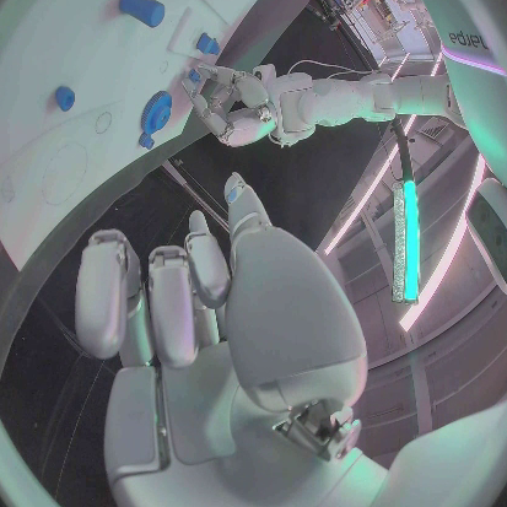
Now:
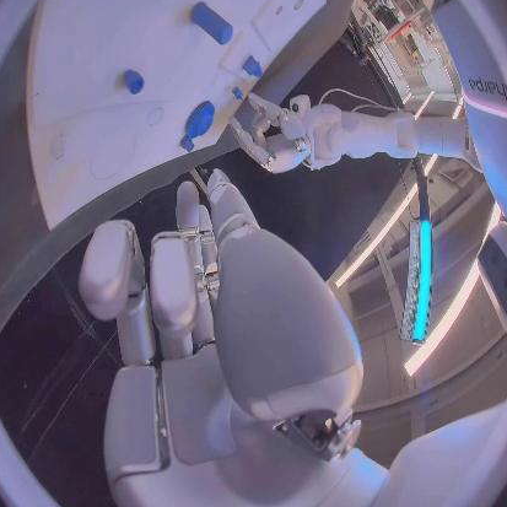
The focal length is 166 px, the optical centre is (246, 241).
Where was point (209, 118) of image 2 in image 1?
[166, 109]
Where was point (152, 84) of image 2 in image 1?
[89, 92]
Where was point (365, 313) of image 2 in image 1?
[356, 276]
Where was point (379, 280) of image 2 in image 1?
[367, 242]
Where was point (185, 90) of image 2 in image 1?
[132, 86]
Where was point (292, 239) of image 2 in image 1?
[275, 216]
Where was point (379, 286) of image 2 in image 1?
[368, 248]
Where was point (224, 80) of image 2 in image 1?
[176, 65]
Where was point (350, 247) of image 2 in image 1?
[334, 215]
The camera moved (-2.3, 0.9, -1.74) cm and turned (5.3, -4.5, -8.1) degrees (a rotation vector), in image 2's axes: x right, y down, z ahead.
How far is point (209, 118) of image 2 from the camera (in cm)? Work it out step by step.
In image 1: (166, 109)
Lens distortion: too large to triangulate
Depth ~ 25.2 cm
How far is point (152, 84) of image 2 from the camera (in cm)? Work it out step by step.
In image 1: (89, 92)
Lens distortion: too large to triangulate
Depth ~ 12.8 cm
